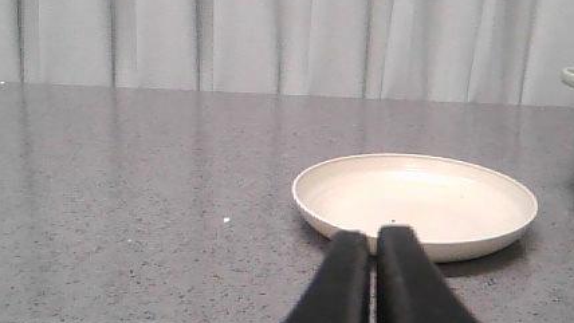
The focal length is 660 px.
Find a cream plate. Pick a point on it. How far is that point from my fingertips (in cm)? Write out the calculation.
Where the fingertips would meet: pixel (371, 271), depth ≈ 12.0 cm
Cream plate: pixel (415, 201), depth ≈ 56.4 cm
Forward = object depth - fingertip depth = 56.4 - 12.0 = 44.4 cm
Right of the fingertips ≈ 3.8 cm
Down from the fingertips ≈ 5.2 cm
Straight-line distance = √(forward² + right² + down²) = √(44.4² + 3.8² + 5.2²) = 44.9 cm
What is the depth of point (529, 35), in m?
0.999
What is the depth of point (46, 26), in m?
0.957
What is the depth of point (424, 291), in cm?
9.2
